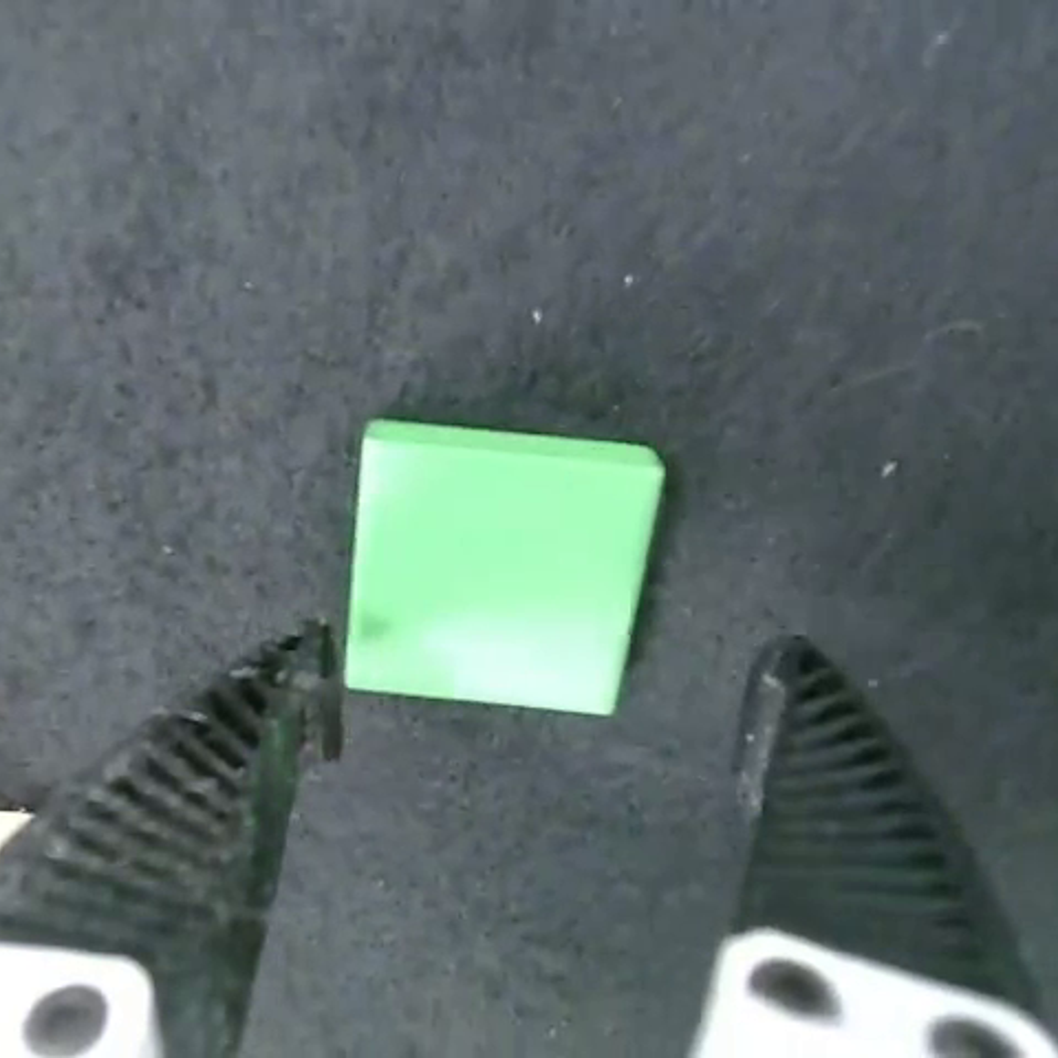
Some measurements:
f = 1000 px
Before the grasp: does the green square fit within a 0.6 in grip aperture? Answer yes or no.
no
